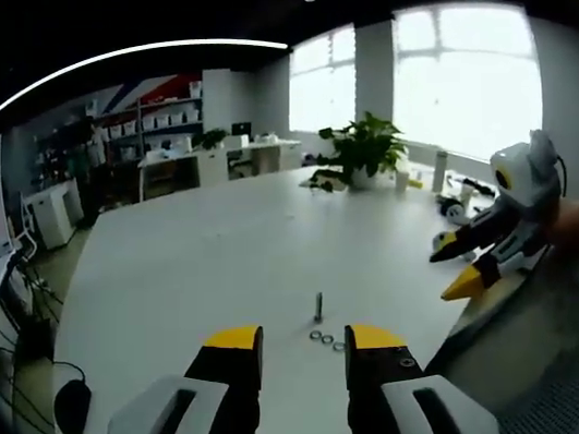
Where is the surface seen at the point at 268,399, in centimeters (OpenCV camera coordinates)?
(-3.0, 23.1, 22.5)

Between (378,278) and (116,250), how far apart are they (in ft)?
2.44

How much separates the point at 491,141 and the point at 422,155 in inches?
34.26

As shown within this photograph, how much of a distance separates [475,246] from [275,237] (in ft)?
1.63

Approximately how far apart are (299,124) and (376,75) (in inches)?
80.99

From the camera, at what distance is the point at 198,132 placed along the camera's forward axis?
5.03m

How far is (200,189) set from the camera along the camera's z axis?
1.13 metres

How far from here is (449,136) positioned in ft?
6.36

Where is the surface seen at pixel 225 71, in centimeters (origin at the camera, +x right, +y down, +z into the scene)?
(-168.0, -372.0, 489.3)

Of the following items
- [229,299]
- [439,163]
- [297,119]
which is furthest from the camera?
[297,119]

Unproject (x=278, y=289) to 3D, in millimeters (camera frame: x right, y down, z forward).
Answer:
(-22, 141, 434)

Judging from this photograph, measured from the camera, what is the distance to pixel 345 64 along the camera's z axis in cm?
296.7

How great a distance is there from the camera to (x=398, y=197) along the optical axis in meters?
0.93

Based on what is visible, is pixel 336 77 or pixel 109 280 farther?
pixel 336 77

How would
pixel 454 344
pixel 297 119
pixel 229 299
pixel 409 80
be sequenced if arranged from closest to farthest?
pixel 454 344
pixel 229 299
pixel 409 80
pixel 297 119

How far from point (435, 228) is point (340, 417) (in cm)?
65.5

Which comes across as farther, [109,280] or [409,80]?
[409,80]

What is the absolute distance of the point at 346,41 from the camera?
9.147 feet

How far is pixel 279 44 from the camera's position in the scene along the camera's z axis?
3.67m

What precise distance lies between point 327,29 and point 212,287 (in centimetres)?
427.7

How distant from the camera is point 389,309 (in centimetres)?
36.4

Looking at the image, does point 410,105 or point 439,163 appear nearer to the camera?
point 439,163

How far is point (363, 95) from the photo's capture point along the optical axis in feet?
8.84
